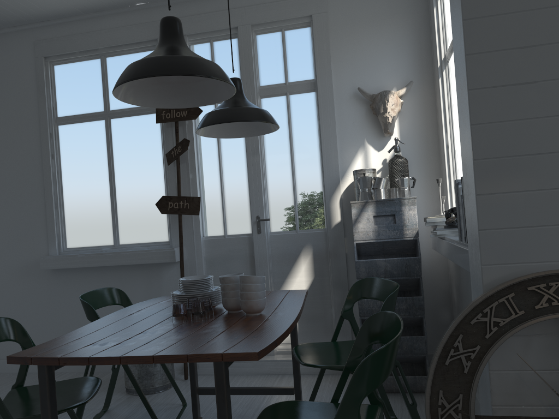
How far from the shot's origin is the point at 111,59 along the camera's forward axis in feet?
16.4

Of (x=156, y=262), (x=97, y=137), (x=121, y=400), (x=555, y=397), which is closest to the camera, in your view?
(x=555, y=397)

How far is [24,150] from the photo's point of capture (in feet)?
16.9

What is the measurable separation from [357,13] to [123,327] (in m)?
3.47

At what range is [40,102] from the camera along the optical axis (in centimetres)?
509

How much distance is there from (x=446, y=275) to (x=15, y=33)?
16.5 feet

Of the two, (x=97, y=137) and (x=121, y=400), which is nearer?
(x=121, y=400)

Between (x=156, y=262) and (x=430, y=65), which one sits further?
(x=156, y=262)

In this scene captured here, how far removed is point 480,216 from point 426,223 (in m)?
1.58

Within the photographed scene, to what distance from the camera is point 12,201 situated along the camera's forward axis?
17.0 ft

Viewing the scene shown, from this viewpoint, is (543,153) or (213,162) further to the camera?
(213,162)

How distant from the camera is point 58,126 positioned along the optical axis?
5.14 m

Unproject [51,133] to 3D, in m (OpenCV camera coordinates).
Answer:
(-2.41, -0.89, 5.11)

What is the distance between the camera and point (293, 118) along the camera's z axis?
463 cm

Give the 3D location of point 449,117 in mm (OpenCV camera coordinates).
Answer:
(1377, -820, 3919)

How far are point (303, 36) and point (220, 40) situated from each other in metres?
0.83

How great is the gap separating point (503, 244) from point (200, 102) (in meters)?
1.85

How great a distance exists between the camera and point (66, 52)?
5027mm

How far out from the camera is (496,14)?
6.61ft

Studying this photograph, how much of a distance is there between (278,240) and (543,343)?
114 inches

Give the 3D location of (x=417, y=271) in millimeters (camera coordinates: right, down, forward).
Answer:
(1061, 408, 3713)

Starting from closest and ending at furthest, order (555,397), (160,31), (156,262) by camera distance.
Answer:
(555,397)
(160,31)
(156,262)

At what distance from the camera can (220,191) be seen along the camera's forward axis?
15.7ft
